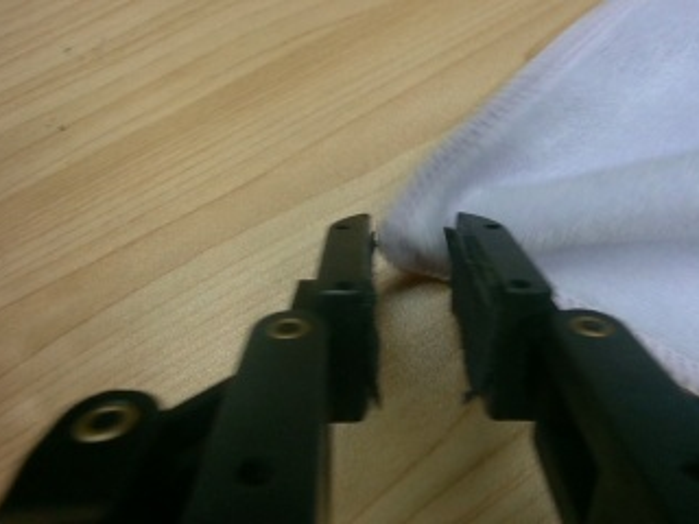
Q: Which lies at the greater depth: the surface at [422, 435] or the surface at [143, 300]? Tell me briefly.
A: It's the surface at [143, 300].
Q: Which lies at the greater depth: the surface at [293, 182] or the surface at [470, 228]? Tell me briefly.
A: It's the surface at [293, 182].
Q: Which lies at the greater depth: the surface at [134, 64] or the surface at [634, 110]? Tell me briefly.
A: It's the surface at [134, 64].
Q: What distance separates the surface at [499, 234] from the camera? Tell me briefly.
A: Roughly 93 mm from the viewpoint.
Q: Estimate the true distance between the surface at [634, 110] and the surface at [499, 234]. Tell me briefly.
A: About 60 mm.
Q: Now find how far the surface at [143, 300] is from the surface at [134, 64]. Tell me briefly.
A: Estimated: 79 mm.
